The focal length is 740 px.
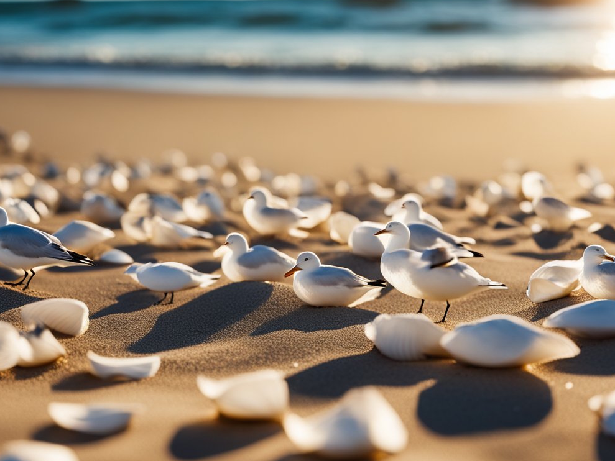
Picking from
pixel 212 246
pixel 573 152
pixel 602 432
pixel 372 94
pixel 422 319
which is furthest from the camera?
pixel 372 94

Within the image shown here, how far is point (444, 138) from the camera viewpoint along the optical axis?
8.25m

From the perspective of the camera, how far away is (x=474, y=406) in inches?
88.5

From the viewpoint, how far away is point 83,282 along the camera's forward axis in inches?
151

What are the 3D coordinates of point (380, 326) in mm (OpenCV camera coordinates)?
(258, 341, 2618)

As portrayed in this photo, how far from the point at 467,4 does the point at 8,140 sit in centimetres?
1943

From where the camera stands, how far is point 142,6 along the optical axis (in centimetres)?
2436

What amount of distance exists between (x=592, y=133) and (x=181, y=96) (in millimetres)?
5768

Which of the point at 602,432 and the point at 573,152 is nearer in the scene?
the point at 602,432

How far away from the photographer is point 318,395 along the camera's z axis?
7.89 ft

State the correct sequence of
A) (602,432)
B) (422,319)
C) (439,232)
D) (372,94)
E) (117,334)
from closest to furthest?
1. (602,432)
2. (422,319)
3. (117,334)
4. (439,232)
5. (372,94)

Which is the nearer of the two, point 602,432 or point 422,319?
point 602,432

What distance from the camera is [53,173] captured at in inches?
257

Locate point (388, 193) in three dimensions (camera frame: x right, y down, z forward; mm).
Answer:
(635, -290, 5806)

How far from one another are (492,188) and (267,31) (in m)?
16.0

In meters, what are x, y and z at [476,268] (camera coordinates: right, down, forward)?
(0.92, 0.21, 4.00)

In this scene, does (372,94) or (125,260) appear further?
(372,94)

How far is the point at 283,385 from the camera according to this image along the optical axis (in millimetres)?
2116

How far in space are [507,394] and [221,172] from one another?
5248mm

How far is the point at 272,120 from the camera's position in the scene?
9222 mm

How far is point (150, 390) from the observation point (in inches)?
97.1

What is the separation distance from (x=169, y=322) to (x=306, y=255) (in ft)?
2.32

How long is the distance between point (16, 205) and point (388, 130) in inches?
198
